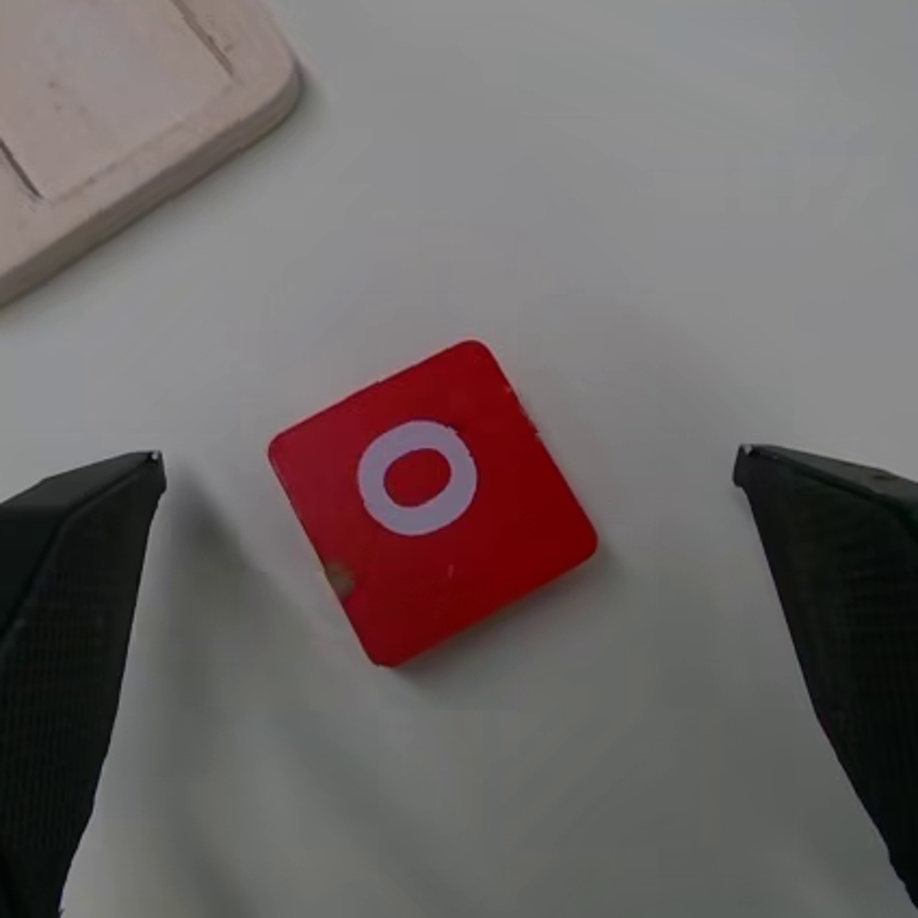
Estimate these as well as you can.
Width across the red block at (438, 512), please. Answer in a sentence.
It's about 2.9 cm across.

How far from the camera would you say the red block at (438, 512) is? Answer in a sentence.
I'd estimate 9.9 cm.

